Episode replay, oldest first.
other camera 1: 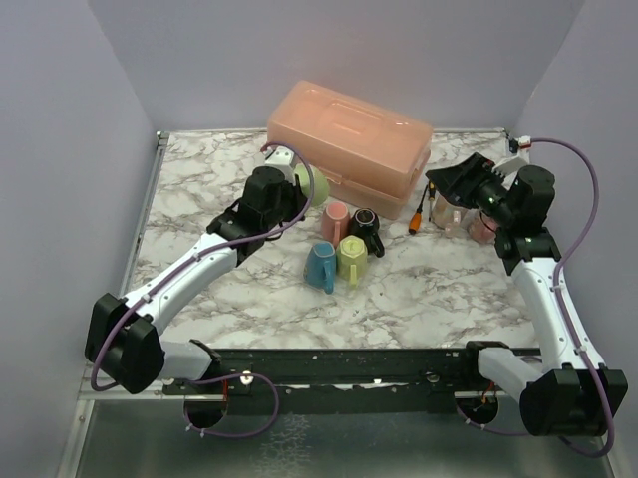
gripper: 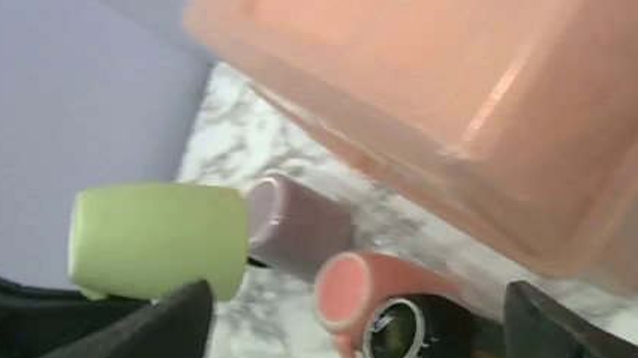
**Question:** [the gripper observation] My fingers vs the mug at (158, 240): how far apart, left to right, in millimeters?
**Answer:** 131mm left to line up with the mug at (158, 240).

